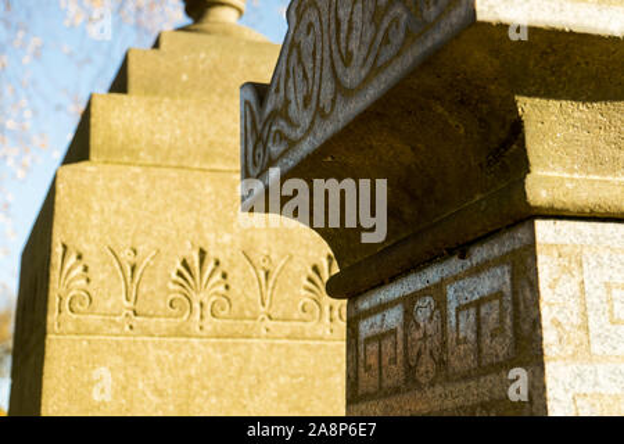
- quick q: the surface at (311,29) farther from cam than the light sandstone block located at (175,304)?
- no
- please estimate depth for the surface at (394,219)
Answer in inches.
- The camera is 77.8 in from the surface at (394,219).
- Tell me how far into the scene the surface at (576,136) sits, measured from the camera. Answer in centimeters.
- I'd say 174.4 cm.
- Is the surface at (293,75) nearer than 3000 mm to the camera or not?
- yes
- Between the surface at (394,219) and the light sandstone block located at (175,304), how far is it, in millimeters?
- Around 1067 mm, point to point.
